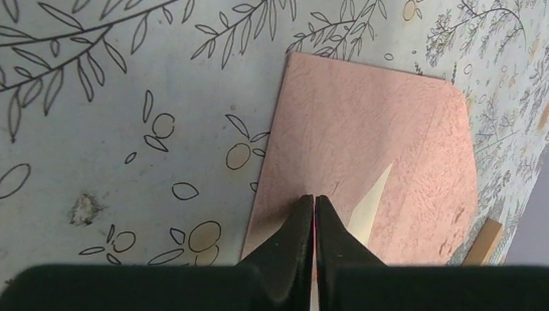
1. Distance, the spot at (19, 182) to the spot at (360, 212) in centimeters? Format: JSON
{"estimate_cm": 13.3}
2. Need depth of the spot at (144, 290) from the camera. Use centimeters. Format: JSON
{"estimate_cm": 3.6}
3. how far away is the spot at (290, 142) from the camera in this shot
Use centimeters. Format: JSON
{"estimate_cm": 13.1}
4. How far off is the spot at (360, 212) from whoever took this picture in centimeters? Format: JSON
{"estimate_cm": 18.4}
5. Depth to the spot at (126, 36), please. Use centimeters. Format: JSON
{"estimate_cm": 8.6}
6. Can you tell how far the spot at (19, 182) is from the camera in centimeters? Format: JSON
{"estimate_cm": 8.3}
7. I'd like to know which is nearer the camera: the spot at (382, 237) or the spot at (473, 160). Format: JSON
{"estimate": "spot at (382, 237)"}
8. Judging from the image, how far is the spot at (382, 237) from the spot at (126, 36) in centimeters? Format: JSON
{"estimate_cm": 16.4}
